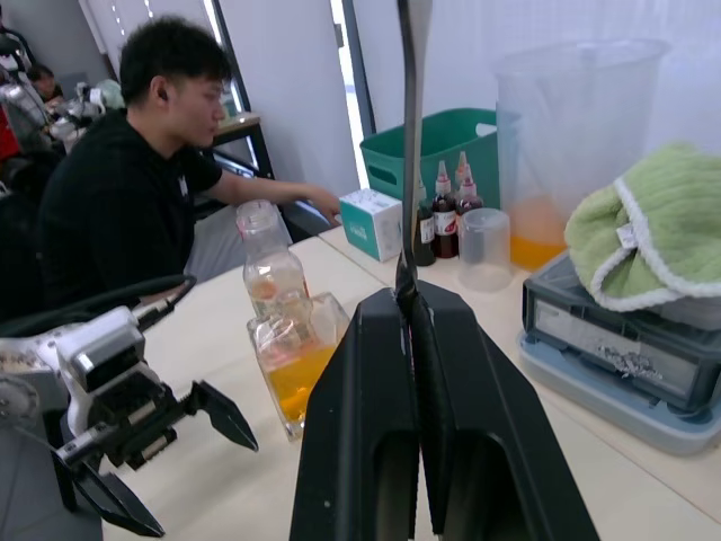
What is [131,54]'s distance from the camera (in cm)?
92.1

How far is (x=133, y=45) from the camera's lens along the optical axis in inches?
35.99

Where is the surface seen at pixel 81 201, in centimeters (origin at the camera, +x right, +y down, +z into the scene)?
(-58.0, -13.2, 91.1)

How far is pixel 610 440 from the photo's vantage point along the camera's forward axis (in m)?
0.37

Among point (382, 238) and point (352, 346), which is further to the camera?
point (382, 238)

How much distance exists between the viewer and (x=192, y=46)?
0.93 meters

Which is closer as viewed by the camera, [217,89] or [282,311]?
[282,311]

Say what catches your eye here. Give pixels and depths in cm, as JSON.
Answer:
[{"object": "person", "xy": [148, 168], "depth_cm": 98.8}]

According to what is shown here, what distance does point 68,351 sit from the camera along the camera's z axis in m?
0.26

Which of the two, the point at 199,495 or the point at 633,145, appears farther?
the point at 633,145

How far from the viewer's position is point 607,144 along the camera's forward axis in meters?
0.49

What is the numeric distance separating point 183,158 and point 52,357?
3.205ft

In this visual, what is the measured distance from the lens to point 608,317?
37.1 cm

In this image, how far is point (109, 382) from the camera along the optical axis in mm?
285

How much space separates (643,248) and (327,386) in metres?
0.34

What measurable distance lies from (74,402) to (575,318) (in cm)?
40.2

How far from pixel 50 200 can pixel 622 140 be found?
3.386 feet

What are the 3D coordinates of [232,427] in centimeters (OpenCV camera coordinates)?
(-10.6, 13.4, 36.4)
